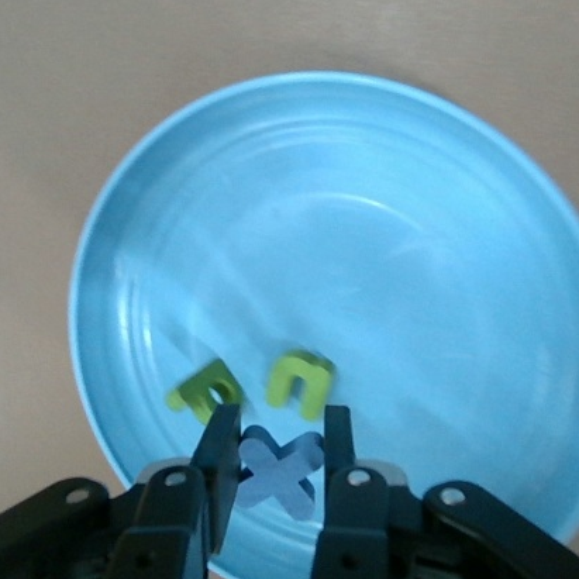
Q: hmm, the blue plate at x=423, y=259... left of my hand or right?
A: Right.
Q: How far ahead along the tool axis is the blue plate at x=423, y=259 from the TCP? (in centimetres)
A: 3 cm.
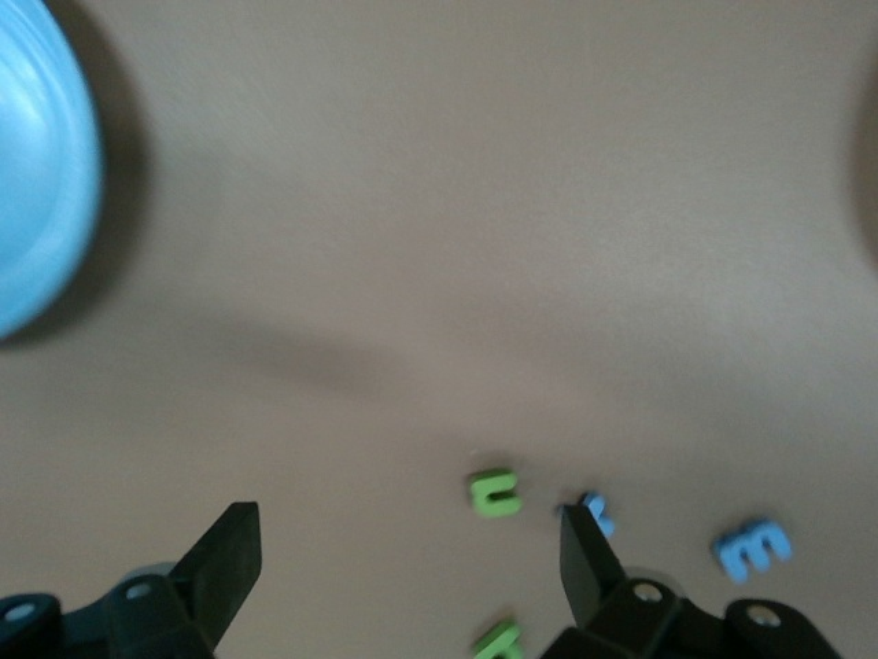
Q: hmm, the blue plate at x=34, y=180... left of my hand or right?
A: Left.
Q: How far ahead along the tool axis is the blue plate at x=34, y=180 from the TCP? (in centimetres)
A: 10 cm.
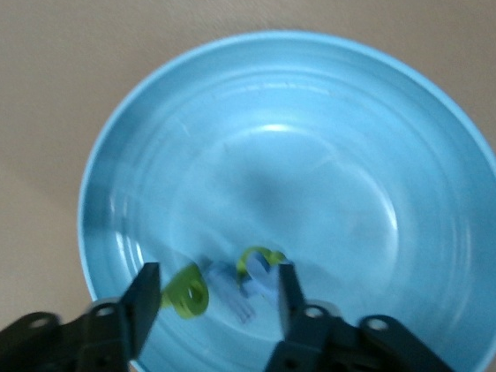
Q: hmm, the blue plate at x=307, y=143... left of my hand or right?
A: Right.
